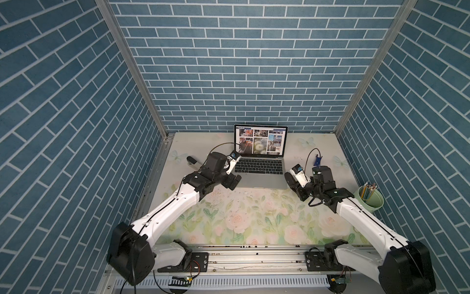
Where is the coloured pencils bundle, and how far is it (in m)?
(368, 189), 0.781 m
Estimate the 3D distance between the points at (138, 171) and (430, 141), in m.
1.286
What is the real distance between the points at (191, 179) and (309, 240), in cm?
60.9
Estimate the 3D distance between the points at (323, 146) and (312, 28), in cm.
68.5
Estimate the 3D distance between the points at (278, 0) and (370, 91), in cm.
64.2
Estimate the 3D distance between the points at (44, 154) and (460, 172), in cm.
122.9
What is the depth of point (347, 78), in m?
0.968
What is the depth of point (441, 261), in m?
0.616
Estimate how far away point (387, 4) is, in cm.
72.8
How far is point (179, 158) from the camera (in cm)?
109.5
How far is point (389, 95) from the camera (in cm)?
82.6
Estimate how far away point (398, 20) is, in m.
0.746
